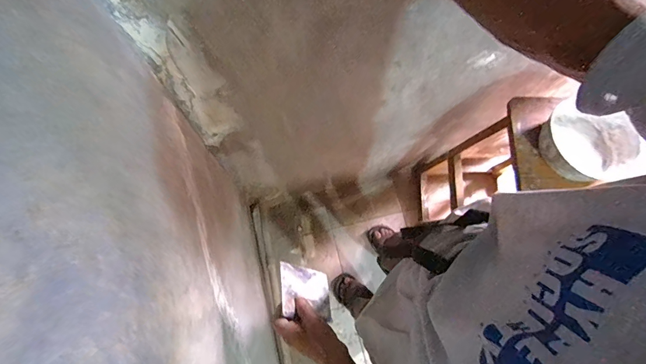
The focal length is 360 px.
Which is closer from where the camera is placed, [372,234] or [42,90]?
[42,90]

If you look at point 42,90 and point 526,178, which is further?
point 526,178

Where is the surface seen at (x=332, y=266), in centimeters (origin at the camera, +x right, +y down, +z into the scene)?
(3.5, 32.9, 141.6)

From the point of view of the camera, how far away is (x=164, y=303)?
40.0 cm

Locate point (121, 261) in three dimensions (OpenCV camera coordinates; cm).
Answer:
(-18.3, 7.2, 33.0)

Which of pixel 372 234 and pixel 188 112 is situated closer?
pixel 188 112

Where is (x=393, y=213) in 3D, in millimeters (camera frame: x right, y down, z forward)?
(286, 128, 1465)

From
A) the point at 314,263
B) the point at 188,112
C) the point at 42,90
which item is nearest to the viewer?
the point at 42,90

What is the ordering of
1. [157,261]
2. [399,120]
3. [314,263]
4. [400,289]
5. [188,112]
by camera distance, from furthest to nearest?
[314,263] > [399,120] > [188,112] > [400,289] > [157,261]

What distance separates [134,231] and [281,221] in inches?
41.65

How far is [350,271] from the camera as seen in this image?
1417 millimetres

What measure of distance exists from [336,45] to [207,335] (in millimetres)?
495

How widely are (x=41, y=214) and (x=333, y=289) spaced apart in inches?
47.67

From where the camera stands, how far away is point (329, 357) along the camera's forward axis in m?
0.517

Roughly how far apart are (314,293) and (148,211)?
0.333 meters

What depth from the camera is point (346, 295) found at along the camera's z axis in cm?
135.2

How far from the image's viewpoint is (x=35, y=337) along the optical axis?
21.3 cm

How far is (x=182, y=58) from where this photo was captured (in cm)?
54.1

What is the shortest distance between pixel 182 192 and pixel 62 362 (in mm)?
364

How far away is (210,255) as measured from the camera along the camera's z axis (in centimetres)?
65.0

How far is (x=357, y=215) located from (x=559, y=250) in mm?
1185

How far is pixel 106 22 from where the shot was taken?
0.431m

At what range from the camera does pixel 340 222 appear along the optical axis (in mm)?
1456
